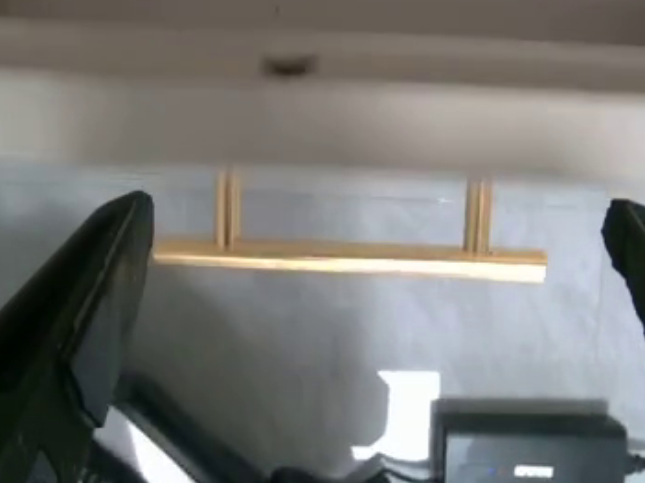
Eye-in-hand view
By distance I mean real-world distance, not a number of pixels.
- Distance (pixel (282, 373), pixel (296, 324)): 67 mm
- lens-to-pixel (296, 324) distance: 720 mm
- pixel (247, 294) observed depth: 712 mm
- pixel (304, 346) / pixel (364, 370) distance: 80 mm
- depth at pixel (364, 370): 734 mm
- pixel (282, 373) depth value: 735 mm
- lens-to-pixel (359, 469) distance: 760 mm
- camera-to-pixel (304, 346) distance: 727 mm
